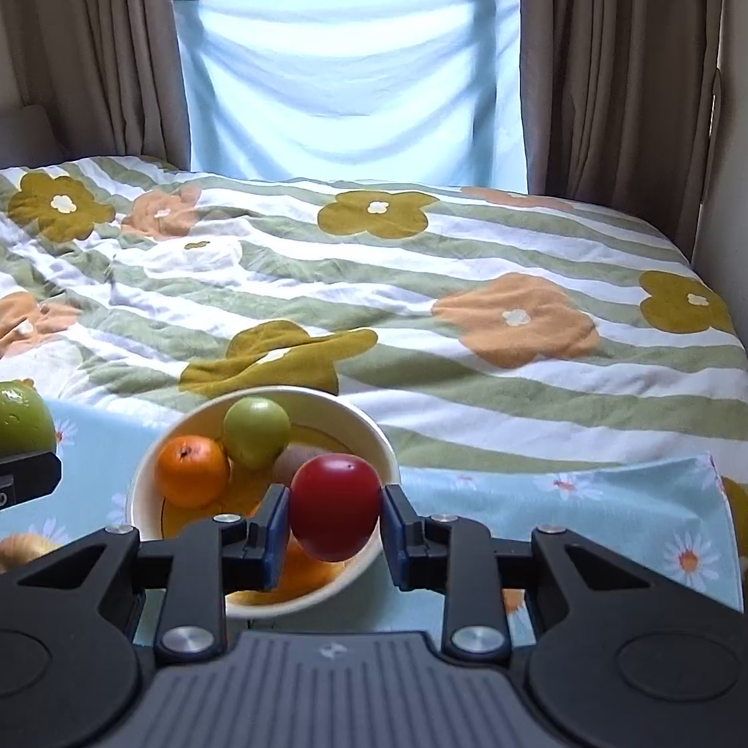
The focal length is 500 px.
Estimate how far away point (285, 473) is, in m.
0.357
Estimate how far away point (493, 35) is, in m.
1.145
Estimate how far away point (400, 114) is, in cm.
139.0
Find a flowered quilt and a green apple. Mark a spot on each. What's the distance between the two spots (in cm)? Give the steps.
Flowered quilt: pixel (506, 331), depth ≈ 78.3 cm
Green apple: pixel (256, 430), depth ≈ 37.0 cm
Gap in the image plane ≈ 36.8 cm
Depth gap = 78.3 - 37.0 = 41.3 cm
Straight-line distance = √(gap in the image plane² + depth gap²) = √(36.8² + 41.3²) = 55.3 cm
